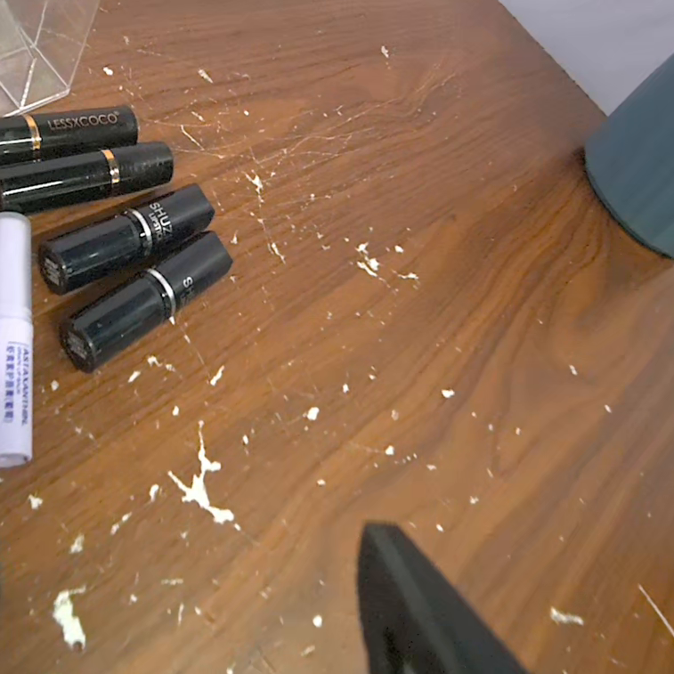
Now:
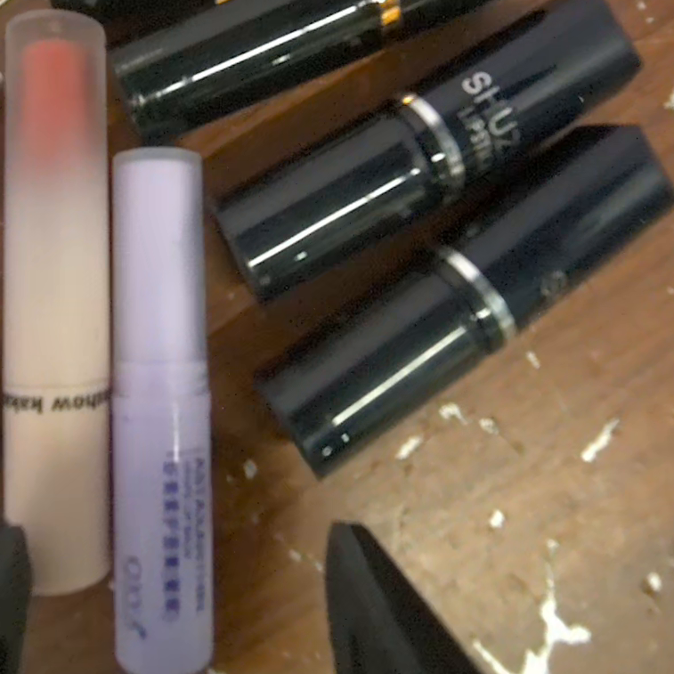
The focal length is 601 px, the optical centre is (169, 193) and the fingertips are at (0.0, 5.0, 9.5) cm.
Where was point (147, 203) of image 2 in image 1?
[7, 236]
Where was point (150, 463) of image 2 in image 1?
[0, 346]
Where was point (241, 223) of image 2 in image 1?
[59, 248]
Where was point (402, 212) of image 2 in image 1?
[126, 256]
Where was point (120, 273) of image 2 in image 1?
out of view
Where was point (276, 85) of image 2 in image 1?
[63, 201]
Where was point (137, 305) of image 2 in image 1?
out of view
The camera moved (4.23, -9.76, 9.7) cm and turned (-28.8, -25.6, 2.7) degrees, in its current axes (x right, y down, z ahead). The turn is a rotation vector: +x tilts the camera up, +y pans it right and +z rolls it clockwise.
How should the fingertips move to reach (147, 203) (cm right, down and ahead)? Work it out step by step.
Match in image 1: (7, 236)
Lens distortion: small
Corrected for the turn = (7, 236) rotated by (28.8, 25.6, -2.7) degrees = (279, -85)
Parallax in y = -85 - 203 = -288 px
Pixels from centre = -85 - 193 = -278 px
Depth = (focal length * move down - pixels from centre * move ahead) / parallax = (601 * (-9.76) - (-278) * 9.7) / (-288) = (-5865.76 - (-2696.6)) / (-288) = -3169.16 / (-288) = 11.0 cm
Right of the camera = (x - centre x) * depth / focal length = (147 - 169) * 11.0 / 601 = -0.4 cm
Down from the camera = (y - centre y) * depth / focal length = (203 - 193) * 11.0 / 601 = 0.2 cm
From the fingertips = (right, down, depth) - fingertips = (-0.4, 0.2, 11.0) - (0.0, 5.0, 9.5) = (-0.4, -4.8, 1.5) cm
Is that point where the fingertips would close? no
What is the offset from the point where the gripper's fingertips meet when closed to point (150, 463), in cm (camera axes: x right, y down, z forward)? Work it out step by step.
Match in image 1: (0, 346)
Lens distortion: small
Corrected for the turn = (0, 346) rotated by (28.8, 25.6, -2.7) degrees = (279, 33)
Parallax in y = 33 - 463 = -430 px
Pixels from centre = 33 - 193 = -160 px
Depth = (focal length * move down - pixels from centre * move ahead) / parallax = (601 * (-9.76) - (-160) * 9.7) / (-430) = (-5865.76 - (-1552)) / (-430) = -4313.76 / (-430) = 10.0 cm
Right of the camera: about -0.3 cm
Down from the camera: about 4.2 cm
From the fingertips = (right, down, depth) - fingertips = (-0.3, 4.2, 10.0) - (0.0, 5.0, 9.5) = (-0.3, -0.8, 0.5) cm
Is that point where the fingertips would close? maybe
